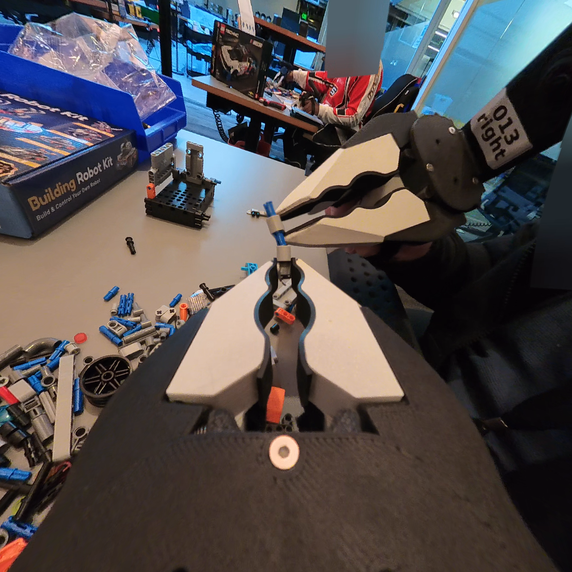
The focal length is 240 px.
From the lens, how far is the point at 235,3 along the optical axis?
466.0 cm

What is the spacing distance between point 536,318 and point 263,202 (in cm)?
40.3

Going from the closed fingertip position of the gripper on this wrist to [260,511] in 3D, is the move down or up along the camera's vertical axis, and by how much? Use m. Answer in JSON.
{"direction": "down", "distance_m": 0.055}

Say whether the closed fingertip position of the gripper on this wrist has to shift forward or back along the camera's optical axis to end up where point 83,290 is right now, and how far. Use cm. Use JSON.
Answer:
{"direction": "forward", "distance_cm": 7.4}

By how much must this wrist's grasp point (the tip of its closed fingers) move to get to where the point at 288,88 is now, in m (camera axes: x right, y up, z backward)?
(0.026, 1.840, -2.097)

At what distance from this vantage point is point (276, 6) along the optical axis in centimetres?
479.8

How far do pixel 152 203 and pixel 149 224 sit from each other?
28 millimetres

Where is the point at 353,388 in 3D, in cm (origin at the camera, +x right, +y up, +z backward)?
(1.8, -2.8, -6.5)

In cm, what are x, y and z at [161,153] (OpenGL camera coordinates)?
(-16.1, 17.2, -31.2)

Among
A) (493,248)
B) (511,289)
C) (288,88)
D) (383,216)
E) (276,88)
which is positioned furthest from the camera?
(288,88)

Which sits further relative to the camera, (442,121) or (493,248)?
(493,248)

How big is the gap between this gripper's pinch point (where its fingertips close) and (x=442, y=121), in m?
0.15

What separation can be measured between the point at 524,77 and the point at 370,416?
19.4 centimetres

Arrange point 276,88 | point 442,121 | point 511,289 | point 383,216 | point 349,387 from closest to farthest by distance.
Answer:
point 349,387
point 383,216
point 442,121
point 511,289
point 276,88

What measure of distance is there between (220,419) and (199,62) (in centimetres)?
629.0

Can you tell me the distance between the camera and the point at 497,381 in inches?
8.79

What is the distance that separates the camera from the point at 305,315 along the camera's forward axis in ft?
0.33

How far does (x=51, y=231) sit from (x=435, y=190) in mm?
370

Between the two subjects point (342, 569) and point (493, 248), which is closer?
point (342, 569)

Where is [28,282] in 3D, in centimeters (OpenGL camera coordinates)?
(-23.1, 0.3, -21.5)

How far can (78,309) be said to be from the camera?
212mm

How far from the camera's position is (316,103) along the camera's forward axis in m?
1.54

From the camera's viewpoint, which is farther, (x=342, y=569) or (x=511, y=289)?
(x=511, y=289)

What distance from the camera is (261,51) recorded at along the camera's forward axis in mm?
1287

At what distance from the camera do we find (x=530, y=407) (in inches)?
7.62

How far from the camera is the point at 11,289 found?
0.679 ft

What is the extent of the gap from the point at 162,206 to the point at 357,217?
27.7 centimetres
